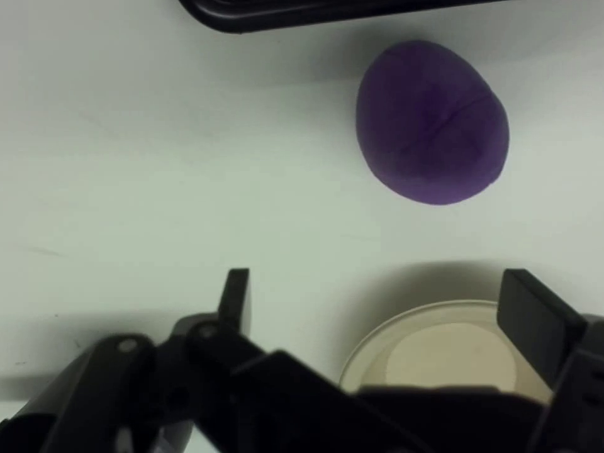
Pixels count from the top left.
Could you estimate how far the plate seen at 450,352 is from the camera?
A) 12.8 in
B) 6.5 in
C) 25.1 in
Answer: A
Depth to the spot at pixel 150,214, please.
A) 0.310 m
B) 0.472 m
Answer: A
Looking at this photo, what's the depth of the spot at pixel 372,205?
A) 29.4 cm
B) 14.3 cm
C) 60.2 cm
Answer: A
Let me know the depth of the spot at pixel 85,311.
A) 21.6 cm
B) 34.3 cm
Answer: B
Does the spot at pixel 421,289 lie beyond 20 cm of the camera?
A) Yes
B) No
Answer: A
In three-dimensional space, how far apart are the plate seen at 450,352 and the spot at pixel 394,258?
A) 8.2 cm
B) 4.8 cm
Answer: A
